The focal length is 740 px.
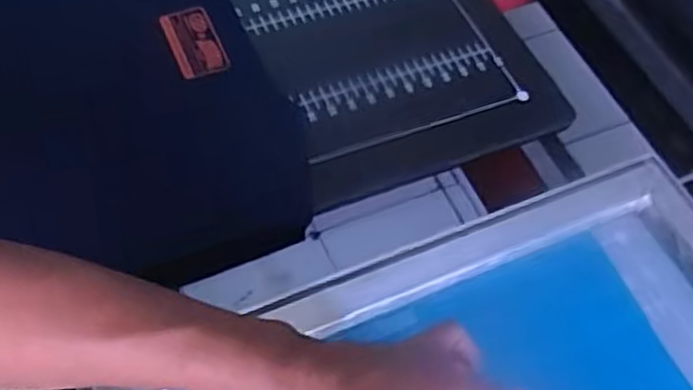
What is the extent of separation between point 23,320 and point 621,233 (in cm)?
49.7

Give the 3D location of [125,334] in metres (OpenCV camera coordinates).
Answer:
(-0.113, 0.070, 0.373)

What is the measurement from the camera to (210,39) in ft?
2.221

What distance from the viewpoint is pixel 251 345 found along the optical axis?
39.0cm

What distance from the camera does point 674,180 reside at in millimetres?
675

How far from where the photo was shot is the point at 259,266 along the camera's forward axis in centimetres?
61.3

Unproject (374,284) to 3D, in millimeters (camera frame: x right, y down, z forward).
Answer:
(18, 67, 575)

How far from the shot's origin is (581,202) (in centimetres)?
64.6

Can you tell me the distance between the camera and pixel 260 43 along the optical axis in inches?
27.82

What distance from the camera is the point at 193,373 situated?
1.253ft

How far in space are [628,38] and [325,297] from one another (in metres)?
0.435

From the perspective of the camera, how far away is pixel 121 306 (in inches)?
15.12

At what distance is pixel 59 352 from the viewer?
368 millimetres

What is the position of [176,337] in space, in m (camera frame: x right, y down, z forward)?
(-0.088, 0.072, 0.377)
